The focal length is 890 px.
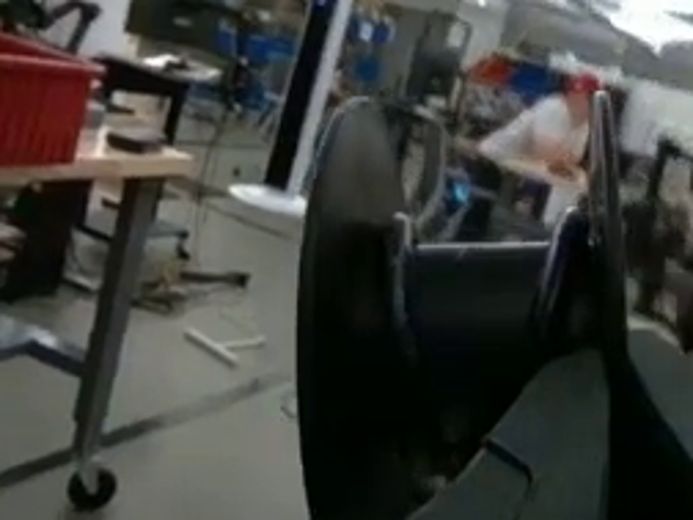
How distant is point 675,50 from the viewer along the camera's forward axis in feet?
16.302

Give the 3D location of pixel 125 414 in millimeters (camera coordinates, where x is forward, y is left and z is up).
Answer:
(3103, 691, -495)

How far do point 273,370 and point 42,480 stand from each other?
3.884ft

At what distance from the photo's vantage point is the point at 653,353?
0.093 m

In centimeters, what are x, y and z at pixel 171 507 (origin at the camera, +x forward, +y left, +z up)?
(266.2, 46.7, -68.9)

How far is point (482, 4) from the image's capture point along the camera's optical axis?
539.2 centimetres

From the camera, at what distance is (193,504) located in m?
2.695

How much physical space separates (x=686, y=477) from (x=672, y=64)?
5.386 metres

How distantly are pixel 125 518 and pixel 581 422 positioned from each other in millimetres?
2638

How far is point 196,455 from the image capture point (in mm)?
2947

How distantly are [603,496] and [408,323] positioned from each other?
0.056 meters

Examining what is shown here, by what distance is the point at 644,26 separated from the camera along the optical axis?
503.1 centimetres

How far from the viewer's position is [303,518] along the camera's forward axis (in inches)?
108.22

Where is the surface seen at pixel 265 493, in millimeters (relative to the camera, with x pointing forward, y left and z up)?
(2823, 227, -704)

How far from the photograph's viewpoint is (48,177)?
1.868 m

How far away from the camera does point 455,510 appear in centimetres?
6.4

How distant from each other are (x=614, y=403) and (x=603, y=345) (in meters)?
0.014
